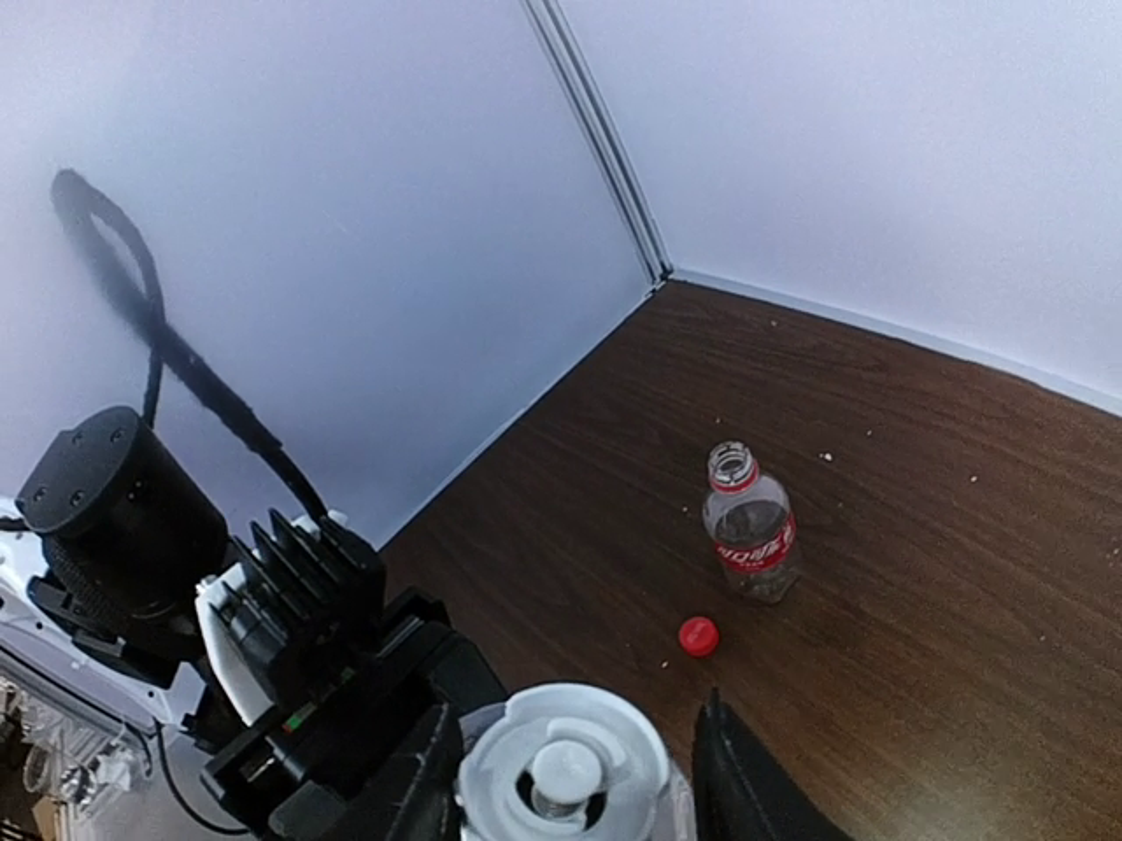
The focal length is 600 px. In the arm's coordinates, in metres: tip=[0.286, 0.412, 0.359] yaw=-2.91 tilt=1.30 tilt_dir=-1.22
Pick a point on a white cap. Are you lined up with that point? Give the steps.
White cap: at (563, 761)
Where the gripper would land if lowered straight down: (579, 735)
Offset right in the image: about 0.007 m, ignoring height (the point only appears left of the landing spot because of the viewpoint)
Offset up in the image: about -0.011 m
Image right, in the arm's axes = (cos(yaw), sin(yaw)) = (cos(-2.91), sin(-2.91)) = (-0.973, -0.230)
Image up, in the arm's axes = (-sin(yaw), cos(yaw)) = (0.230, -0.973)
Move = offset right * image right + offset up * image up = 0.007 * (-0.973, -0.230) + (-0.011) * (0.230, -0.973) = (-0.009, 0.009) m
Target = tip + move = (0.286, 0.412) + (-0.009, 0.009) = (0.277, 0.421) m
Length of the move = sqrt((-0.009)^2 + 0.009^2) = 0.013 m
Lined up (within 0.02 m)? 0.013 < 0.02, so yes
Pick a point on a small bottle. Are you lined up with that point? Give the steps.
Small bottle: at (749, 526)
Where the gripper would land if lowered straight down: (579, 735)
Offset right in the image: about 0.026 m
Offset up in the image: about 0.206 m
Image right, in the arm's axes = (cos(yaw), sin(yaw)) = (cos(-2.91), sin(-2.91)) = (-0.973, -0.230)
Image up, in the arm's axes = (-sin(yaw), cos(yaw)) = (0.230, -0.973)
Move = offset right * image right + offset up * image up = 0.026 * (-0.973, -0.230) + 0.206 * (0.230, -0.973) = (0.022, -0.206) m
Target = tip + move = (0.286, 0.412) + (0.022, -0.206) = (0.308, 0.206) m
Length of the move = sqrt(0.022^2 + (-0.206)^2) = 0.207 m
Lined up (within 0.02 m)? 0.207 >= 0.02, so no
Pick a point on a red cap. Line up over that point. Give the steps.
Red cap: at (698, 633)
Where the gripper would land if lowered straight down: (579, 735)
Offset right in the image: about -0.037 m, ignoring height (the point only appears right of the landing spot because of the viewpoint)
Offset up in the image: about 0.188 m
Image right, in the arm's axes = (cos(yaw), sin(yaw)) = (cos(-2.91), sin(-2.91)) = (-0.973, -0.230)
Image up, in the arm's axes = (-sin(yaw), cos(yaw)) = (0.230, -0.973)
Move = offset right * image right + offset up * image up = -0.037 * (-0.973, -0.230) + 0.188 * (0.230, -0.973) = (0.079, -0.174) m
Target = tip + move = (0.286, 0.412) + (0.079, -0.174) = (0.365, 0.238) m
Length of the move = sqrt(0.079^2 + (-0.174)^2) = 0.191 m
Lined up already (within 0.02 m)? 0.191 >= 0.02, so no
